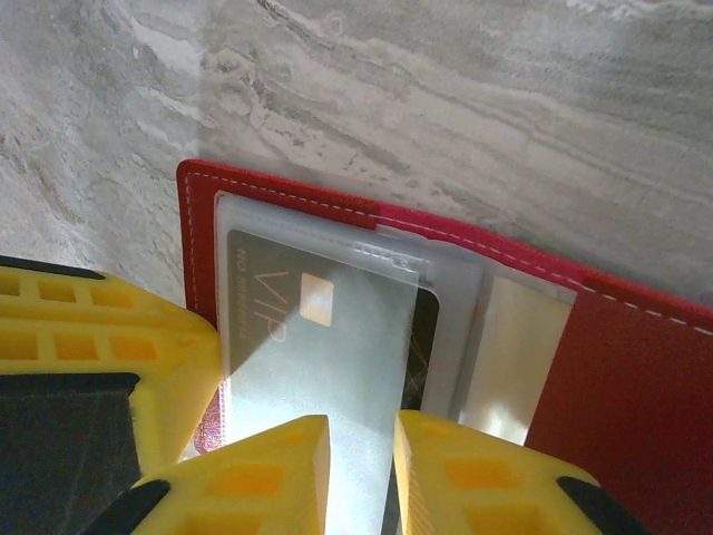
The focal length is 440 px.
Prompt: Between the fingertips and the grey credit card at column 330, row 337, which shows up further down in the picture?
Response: The fingertips.

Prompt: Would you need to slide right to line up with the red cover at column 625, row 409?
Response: Yep.

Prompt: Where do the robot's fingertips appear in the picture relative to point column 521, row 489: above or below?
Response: Above.

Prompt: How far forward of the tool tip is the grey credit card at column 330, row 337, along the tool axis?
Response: 1.3 centimeters.

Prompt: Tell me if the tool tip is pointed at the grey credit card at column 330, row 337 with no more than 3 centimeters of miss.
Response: Yep.

